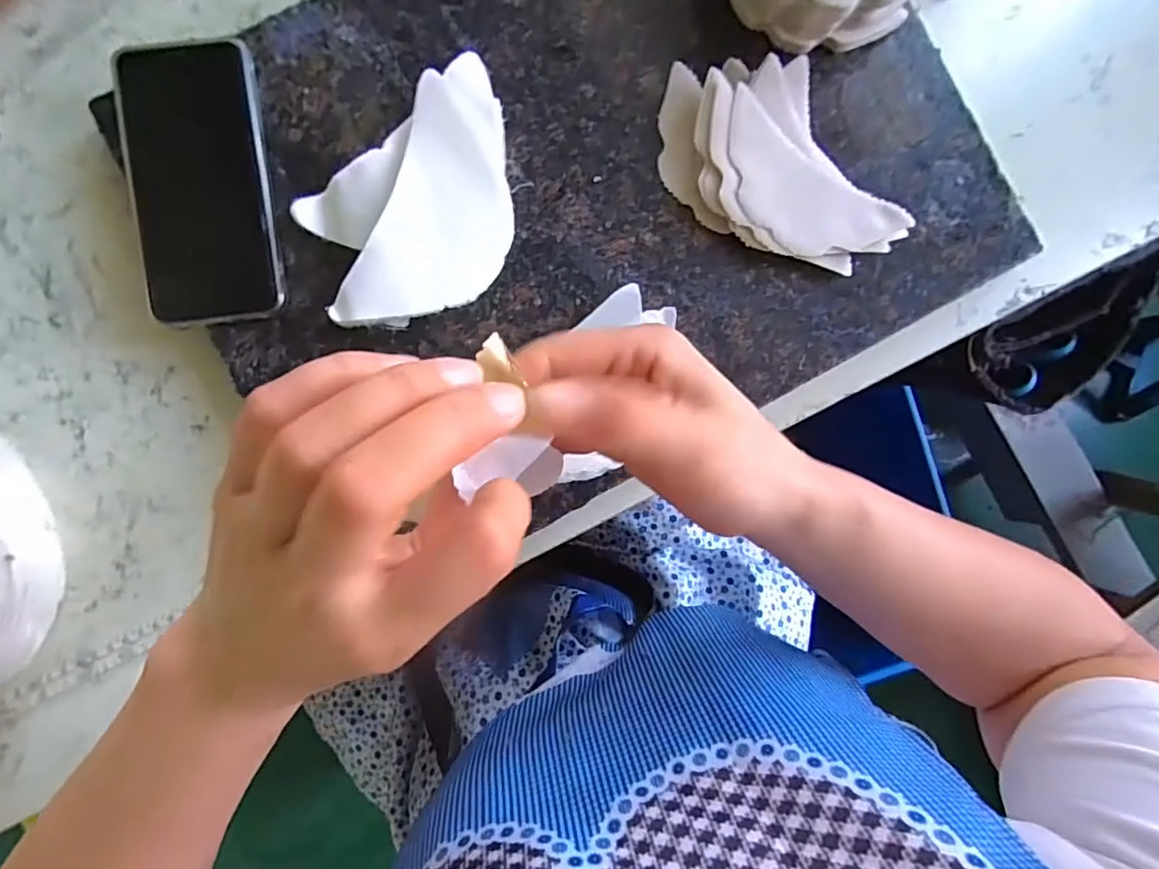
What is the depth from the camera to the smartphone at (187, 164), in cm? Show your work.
Opposite edges: (177, 42), (218, 322)
Real span across the view ~ 16.8 cm
Apparent span = sqrt((218 - 177)**2 + (322 - 42)**2) = 283 px
Focal length ~ 570 px
Depth = focal length * real span / apparent span = 570 * 16.8 / 283 = 33.8 cm
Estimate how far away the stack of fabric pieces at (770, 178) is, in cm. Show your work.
Opposite edges: (672, 65), (907, 235)
Real span across the view ~ 18.3 cm
Apparent span = sqrt((907 - 672)**2 + (235 - 65)**2) = 290 px
Depth = focal length * real span / apparent span = 570 * 18.3 / 290 = 36.0 cm
